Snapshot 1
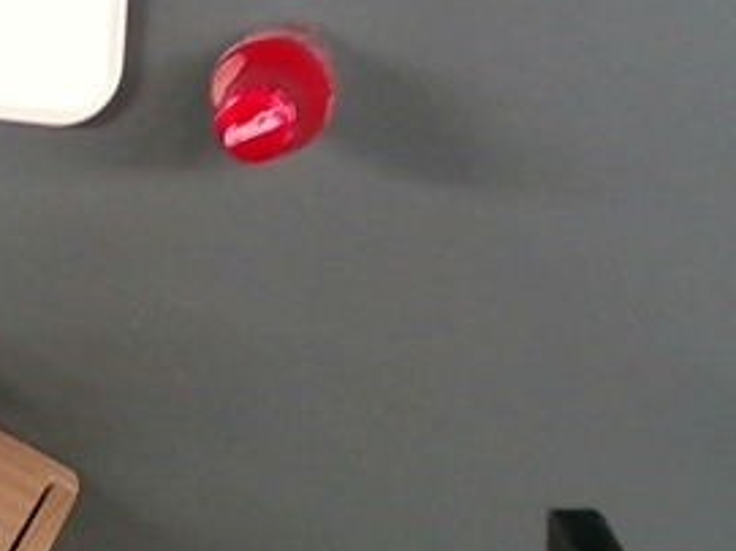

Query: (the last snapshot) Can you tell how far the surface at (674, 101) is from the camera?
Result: 21.8 inches
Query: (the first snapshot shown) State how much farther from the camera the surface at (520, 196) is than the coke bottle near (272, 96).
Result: 7.9 inches
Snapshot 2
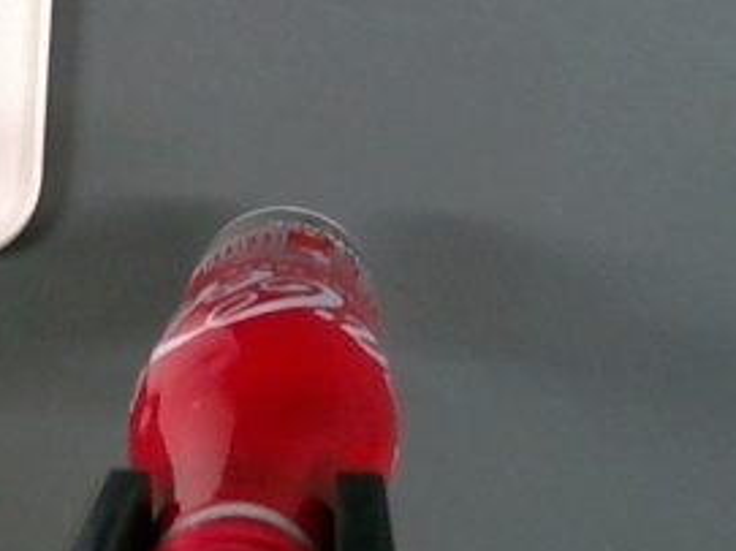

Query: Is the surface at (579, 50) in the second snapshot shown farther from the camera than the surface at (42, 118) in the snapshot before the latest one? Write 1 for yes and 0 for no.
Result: 0
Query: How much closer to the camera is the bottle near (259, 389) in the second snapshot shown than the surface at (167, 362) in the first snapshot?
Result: 16.0 inches
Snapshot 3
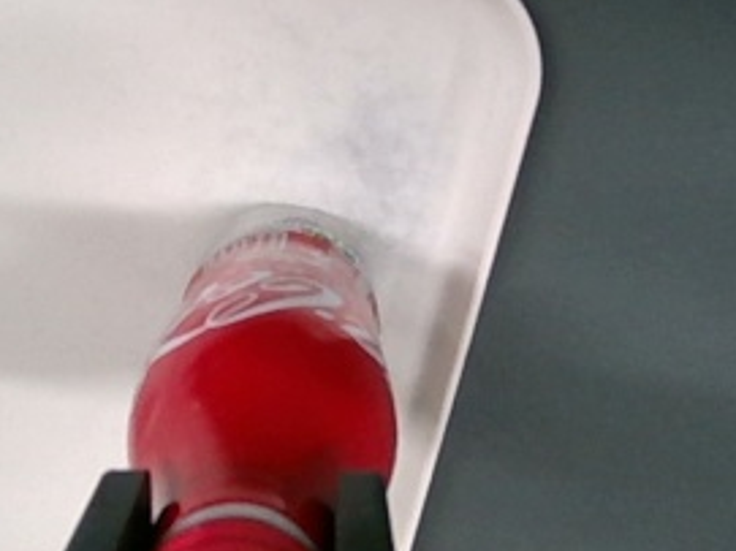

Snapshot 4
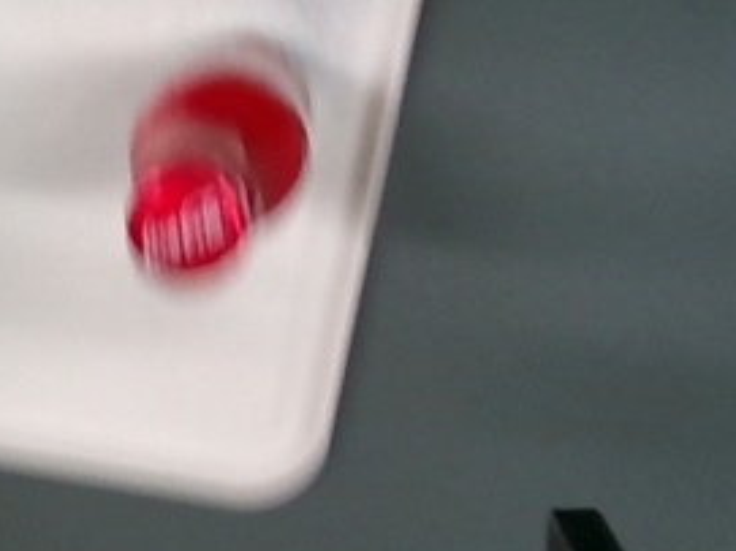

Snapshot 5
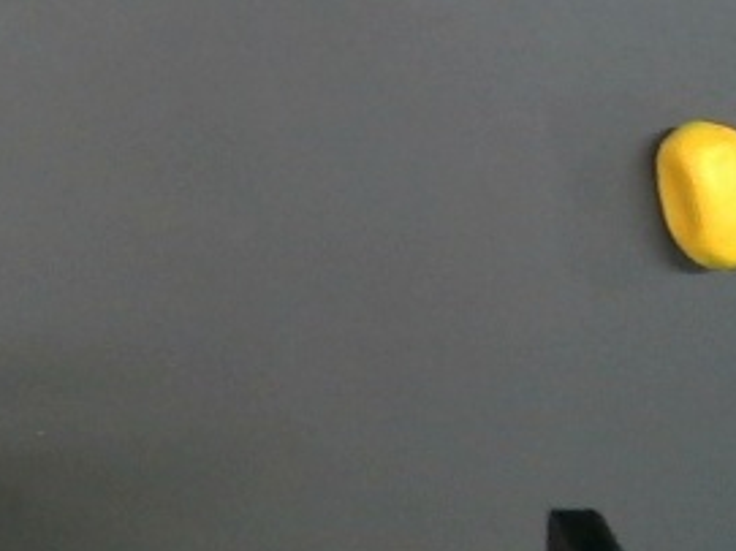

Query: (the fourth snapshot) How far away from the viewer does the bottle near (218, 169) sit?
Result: 9.2 inches
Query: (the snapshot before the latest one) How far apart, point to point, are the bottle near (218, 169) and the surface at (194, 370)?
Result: 8.4 inches
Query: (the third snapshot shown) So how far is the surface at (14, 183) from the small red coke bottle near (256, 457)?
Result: 6.8 inches
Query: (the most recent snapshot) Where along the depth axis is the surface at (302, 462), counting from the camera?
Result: 24.8 inches
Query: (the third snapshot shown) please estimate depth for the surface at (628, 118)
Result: 12.1 inches
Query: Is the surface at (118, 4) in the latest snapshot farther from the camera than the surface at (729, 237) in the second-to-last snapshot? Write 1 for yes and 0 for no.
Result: 1
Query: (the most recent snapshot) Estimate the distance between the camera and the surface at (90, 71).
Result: 22.2 inches
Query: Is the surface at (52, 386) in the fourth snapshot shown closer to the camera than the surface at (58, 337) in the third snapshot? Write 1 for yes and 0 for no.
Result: 0
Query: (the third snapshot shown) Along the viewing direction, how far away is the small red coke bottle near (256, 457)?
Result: 6.5 inches
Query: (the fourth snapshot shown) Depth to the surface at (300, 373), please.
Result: 17.3 inches
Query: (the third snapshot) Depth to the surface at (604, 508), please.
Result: 13.4 inches
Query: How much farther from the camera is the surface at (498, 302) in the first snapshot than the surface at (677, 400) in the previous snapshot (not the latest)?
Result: 5.0 inches
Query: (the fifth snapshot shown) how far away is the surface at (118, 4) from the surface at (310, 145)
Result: 5.2 inches
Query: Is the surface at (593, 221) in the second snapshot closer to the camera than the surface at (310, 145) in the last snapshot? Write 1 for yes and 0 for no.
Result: 1
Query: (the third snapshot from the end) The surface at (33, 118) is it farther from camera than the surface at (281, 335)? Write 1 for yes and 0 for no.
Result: 1
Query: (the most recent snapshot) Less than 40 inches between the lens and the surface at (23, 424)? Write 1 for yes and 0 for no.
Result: 1
